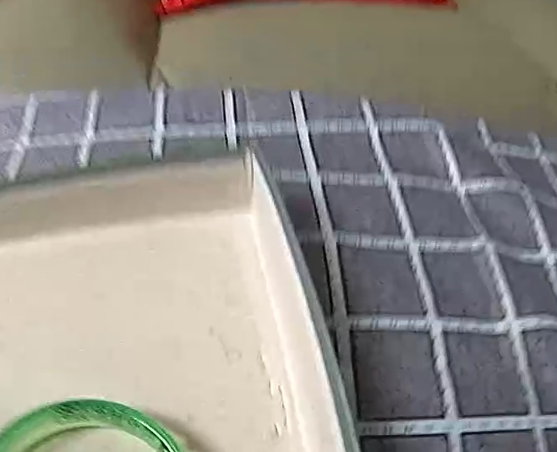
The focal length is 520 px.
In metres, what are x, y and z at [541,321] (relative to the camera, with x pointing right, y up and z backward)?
(0.120, -0.034, -0.210)

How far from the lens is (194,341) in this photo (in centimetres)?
18.4

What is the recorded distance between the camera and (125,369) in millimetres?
173

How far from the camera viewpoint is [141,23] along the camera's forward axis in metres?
0.611

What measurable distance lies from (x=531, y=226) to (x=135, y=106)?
0.226 m

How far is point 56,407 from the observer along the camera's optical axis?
0.500ft

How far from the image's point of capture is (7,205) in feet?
0.651

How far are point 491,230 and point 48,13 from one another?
54.3 centimetres

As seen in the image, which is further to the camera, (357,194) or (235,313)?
(357,194)

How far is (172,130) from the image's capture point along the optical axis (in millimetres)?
279

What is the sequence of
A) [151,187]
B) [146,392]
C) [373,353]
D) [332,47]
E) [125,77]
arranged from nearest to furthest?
[146,392] < [373,353] < [151,187] < [125,77] < [332,47]

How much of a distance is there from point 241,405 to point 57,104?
0.222 meters

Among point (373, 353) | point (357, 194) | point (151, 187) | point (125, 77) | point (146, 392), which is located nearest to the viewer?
point (146, 392)

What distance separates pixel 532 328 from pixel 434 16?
1.841 ft

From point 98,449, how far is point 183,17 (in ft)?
1.990

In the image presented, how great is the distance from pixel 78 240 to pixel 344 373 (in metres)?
0.124

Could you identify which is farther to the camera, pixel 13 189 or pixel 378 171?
pixel 378 171

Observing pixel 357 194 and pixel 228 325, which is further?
pixel 357 194

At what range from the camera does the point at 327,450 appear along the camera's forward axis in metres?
0.143

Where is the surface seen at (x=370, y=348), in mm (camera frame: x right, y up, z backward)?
(36, -44, -191)

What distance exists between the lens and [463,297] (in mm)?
214

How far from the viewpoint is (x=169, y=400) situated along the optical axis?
0.166 m

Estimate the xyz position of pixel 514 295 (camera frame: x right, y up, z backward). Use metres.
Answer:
(0.108, -0.024, -0.218)
